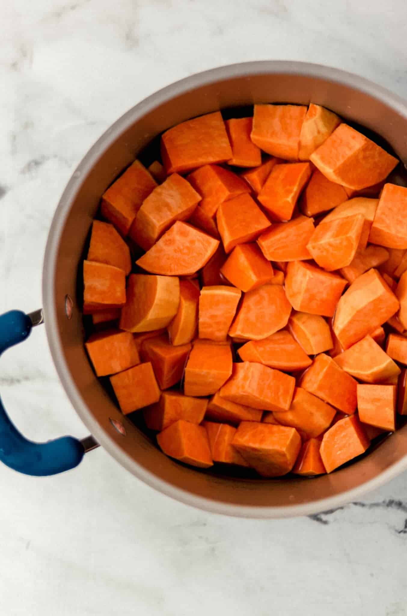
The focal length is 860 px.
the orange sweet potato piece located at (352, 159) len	43 mm
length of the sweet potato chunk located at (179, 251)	47 mm
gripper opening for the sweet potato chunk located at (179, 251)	29 mm
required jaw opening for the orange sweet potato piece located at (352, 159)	31 mm
